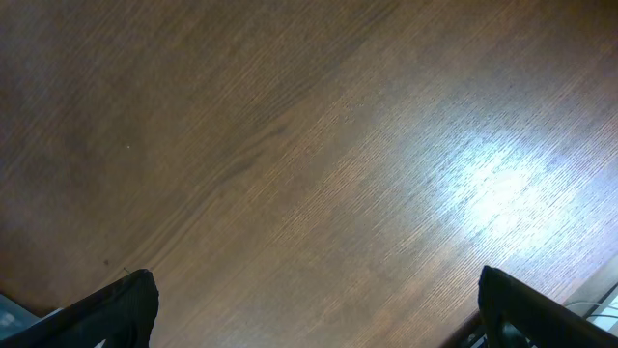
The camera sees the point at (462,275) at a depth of 36 centimeters.
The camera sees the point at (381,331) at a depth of 36 centimeters.
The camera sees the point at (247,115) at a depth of 33 centimeters.
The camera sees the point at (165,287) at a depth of 35 centimeters.
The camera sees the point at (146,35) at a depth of 31 centimeters.
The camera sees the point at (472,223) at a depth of 35 centimeters.
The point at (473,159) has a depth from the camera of 34 centimeters.
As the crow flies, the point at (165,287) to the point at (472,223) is 35 centimeters.
